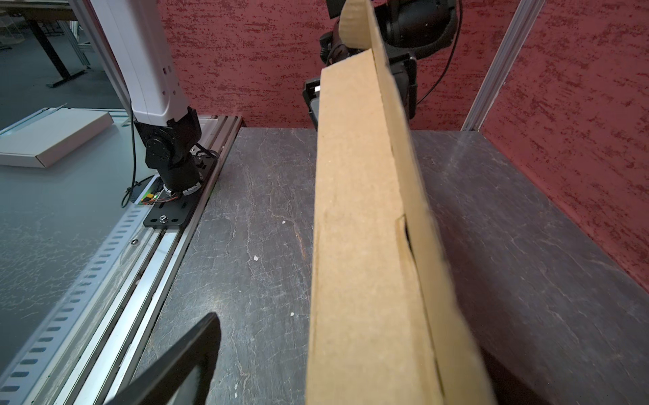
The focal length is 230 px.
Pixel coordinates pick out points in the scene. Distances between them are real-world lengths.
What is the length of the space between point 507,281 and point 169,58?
58.4 cm

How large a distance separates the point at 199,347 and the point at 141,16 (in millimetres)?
354

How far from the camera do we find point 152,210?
0.41 m

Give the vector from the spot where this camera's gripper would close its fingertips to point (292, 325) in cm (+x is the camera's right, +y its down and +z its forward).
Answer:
(-3.6, 10.7, 20.1)

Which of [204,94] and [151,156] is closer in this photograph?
[151,156]

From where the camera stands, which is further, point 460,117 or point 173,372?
point 460,117

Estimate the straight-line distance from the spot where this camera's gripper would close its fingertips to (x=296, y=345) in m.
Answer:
0.22

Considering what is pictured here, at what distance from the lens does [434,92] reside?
67.3 centimetres

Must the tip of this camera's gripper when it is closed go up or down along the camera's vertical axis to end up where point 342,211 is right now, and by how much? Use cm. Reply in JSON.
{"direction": "up", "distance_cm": 4.5}

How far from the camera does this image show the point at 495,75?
0.63 meters

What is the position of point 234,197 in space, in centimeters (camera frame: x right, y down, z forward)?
(-17.1, 0.3, 45.3)

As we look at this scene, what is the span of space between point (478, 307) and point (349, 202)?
0.34m

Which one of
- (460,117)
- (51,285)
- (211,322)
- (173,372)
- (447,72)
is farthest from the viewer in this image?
(460,117)

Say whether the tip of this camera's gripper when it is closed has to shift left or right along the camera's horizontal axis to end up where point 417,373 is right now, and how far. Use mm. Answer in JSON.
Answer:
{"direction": "right", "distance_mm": 25}

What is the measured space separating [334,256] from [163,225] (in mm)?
410

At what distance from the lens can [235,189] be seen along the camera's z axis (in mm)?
470

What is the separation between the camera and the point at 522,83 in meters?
0.58

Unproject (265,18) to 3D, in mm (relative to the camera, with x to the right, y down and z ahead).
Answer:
(-131, -399, 546)

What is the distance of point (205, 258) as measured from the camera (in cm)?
35.7

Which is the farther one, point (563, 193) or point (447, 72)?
point (447, 72)

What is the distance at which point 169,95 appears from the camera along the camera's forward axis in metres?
0.33

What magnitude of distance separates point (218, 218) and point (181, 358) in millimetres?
372

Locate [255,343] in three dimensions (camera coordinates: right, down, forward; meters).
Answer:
(-0.080, 0.169, 0.280)

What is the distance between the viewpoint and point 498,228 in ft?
1.38

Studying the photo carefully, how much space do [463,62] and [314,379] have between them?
0.79m

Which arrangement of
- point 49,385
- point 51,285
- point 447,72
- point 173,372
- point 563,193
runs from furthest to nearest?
1. point 447,72
2. point 563,193
3. point 51,285
4. point 49,385
5. point 173,372

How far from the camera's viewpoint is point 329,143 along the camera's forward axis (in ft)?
0.39
